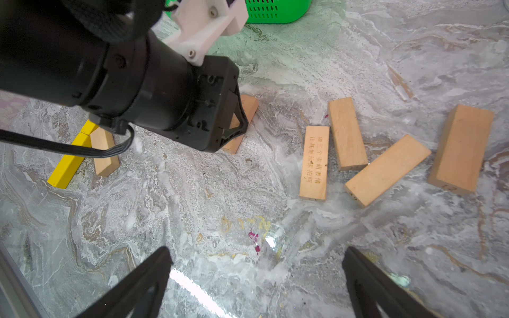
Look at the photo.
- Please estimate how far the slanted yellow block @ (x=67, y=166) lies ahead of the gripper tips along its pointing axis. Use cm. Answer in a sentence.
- Only counting the approach direction, the slanted yellow block @ (x=67, y=166) is forward of the fingertip plane by 19.5 cm.
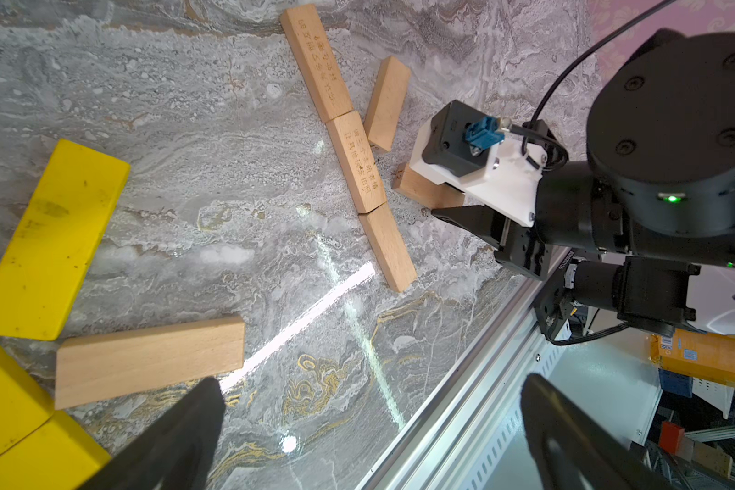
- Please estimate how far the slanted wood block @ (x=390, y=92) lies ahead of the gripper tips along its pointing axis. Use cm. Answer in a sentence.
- Only counting the approach direction, the slanted wood block @ (x=390, y=92) is forward of the fingertip plane by 22.0 cm.
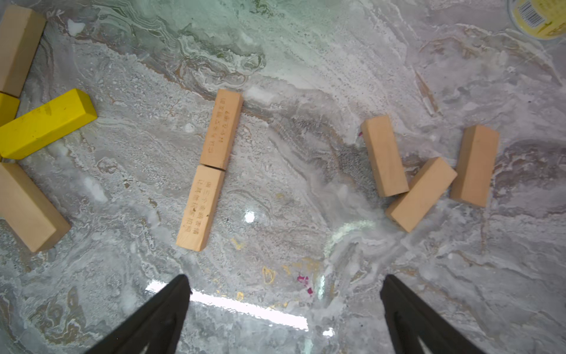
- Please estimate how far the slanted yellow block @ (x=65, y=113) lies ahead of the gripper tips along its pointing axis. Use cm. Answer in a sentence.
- Only counting the approach direction, the slanted yellow block @ (x=65, y=113) is forward of the fingertip plane by 14.1 cm.
